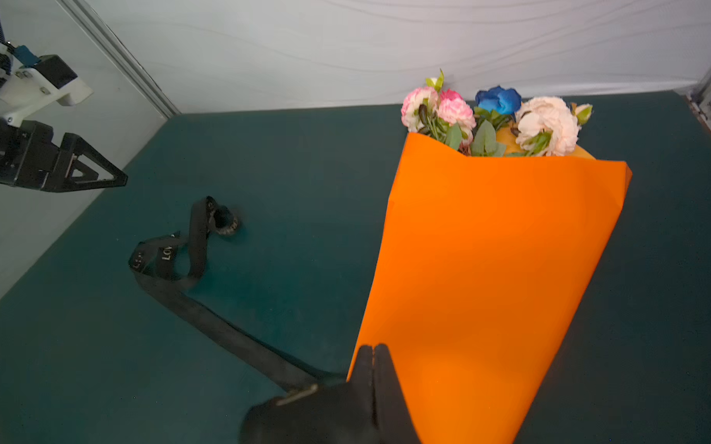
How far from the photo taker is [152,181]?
61.8cm

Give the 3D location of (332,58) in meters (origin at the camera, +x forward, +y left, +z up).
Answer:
(0.532, 0.046, 0.317)

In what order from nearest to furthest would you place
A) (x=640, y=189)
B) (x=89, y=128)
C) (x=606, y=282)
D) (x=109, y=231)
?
(x=606, y=282), (x=640, y=189), (x=109, y=231), (x=89, y=128)

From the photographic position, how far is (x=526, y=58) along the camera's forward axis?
436 mm

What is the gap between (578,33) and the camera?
1.269ft

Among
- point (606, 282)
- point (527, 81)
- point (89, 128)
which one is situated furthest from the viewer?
point (89, 128)

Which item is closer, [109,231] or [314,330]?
[314,330]

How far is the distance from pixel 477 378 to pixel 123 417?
1.376ft

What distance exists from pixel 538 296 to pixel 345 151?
386mm

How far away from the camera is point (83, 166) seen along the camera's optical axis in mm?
333

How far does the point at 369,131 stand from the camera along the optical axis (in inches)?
20.93

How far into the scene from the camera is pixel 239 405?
315mm

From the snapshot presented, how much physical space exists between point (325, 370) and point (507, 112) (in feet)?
1.46

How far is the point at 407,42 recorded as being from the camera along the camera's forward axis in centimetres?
46.9

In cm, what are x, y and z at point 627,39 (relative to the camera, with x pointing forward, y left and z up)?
(37.3, -42.6, 26.9)

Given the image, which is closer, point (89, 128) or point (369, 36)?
point (369, 36)

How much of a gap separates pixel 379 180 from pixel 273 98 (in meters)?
0.39

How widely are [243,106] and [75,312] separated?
0.52m

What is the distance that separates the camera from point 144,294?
44.0 cm

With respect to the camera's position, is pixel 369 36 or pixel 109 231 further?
pixel 109 231

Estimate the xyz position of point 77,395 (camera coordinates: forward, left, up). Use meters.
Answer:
(0.373, 0.366, -0.214)

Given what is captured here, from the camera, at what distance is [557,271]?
0.903ft

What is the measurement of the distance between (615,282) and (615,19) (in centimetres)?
37.4
